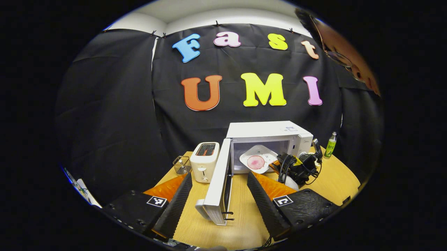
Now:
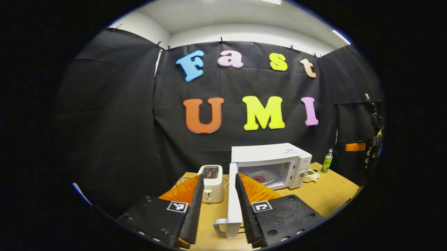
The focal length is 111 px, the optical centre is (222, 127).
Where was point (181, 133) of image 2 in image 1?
[180, 112]
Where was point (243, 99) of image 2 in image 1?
[242, 75]
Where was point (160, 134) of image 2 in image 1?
[160, 115]
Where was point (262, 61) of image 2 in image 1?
[260, 40]
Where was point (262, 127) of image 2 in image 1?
[262, 103]
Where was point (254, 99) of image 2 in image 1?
[253, 75]
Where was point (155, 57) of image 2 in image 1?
[151, 45]
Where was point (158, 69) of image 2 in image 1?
[155, 55]
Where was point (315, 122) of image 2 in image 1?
[319, 102]
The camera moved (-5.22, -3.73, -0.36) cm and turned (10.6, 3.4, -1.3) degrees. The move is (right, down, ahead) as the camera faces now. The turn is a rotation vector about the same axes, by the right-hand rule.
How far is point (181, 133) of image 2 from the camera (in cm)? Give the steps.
In image 1: (180, 112)
Lens distortion: small
Without the rotation = (180, 112) rotated by (-10.6, -3.4, 1.3) degrees = (173, 131)
Disparity in x = 173 - 181 = -8 px, too small to triangulate
Estimated depth ~ 75.3 cm
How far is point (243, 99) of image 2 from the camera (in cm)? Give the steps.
In image 1: (242, 75)
Lens distortion: too large to triangulate
Estimated depth ~ 77.9 cm
